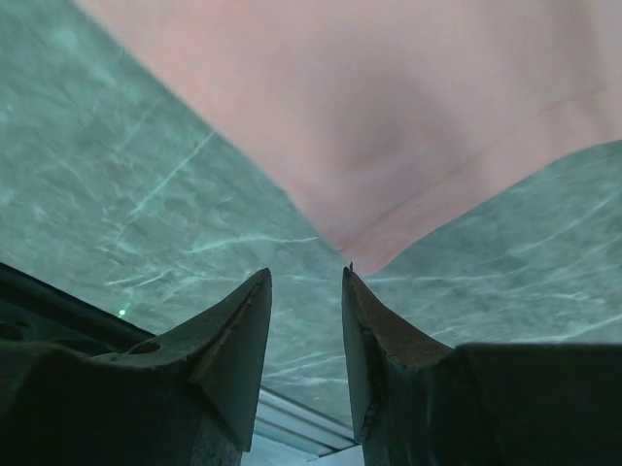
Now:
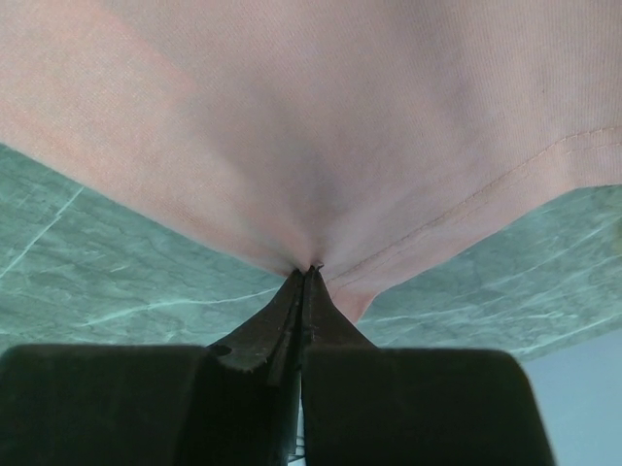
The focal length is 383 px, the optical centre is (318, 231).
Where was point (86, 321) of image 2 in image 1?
[191, 249]
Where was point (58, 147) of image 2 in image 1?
[210, 97]
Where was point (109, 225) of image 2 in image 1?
[226, 161]
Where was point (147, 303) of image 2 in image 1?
[237, 236]
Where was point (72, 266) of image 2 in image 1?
[194, 195]
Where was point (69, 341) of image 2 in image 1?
[175, 267]
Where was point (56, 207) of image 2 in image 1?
[197, 143]
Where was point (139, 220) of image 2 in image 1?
[247, 159]
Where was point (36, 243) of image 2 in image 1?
[177, 172]
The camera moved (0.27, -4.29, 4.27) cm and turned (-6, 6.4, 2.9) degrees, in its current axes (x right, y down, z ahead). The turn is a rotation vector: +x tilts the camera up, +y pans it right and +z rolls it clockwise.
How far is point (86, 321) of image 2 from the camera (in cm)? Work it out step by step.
Match in image 1: (191, 249)
Lens distortion: small
Corrected for the turn = (191, 249) rotated by (6, -6.4, -2.9) degrees = (142, 217)
Shift in y = 217 - 321 = -104 px
Pixels from centre = 217 - 231 = -14 px
Depth = (focal length * move down - pixels from centre * move ahead) / shift = (383 * (-4.29) - (-14) * 4.27) / (-104) = (-1643.07 - (-59.78)) / (-104) = -1583.29 / (-104) = 15.2 cm
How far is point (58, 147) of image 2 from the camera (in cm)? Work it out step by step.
Match in image 1: (210, 97)
Lens distortion: small
Corrected for the turn = (210, 97) rotated by (6, -6.4, -2.9) degrees = (148, 51)
Shift in y = 51 - 147 = -96 px
Pixels from centre = 51 - 231 = -180 px
Depth = (focal length * move down - pixels from centre * move ahead) / shift = (383 * (-4.29) - (-180) * 4.27) / (-96) = (-1643.07 - (-768.6)) / (-96) = -874.47 / (-96) = 9.1 cm
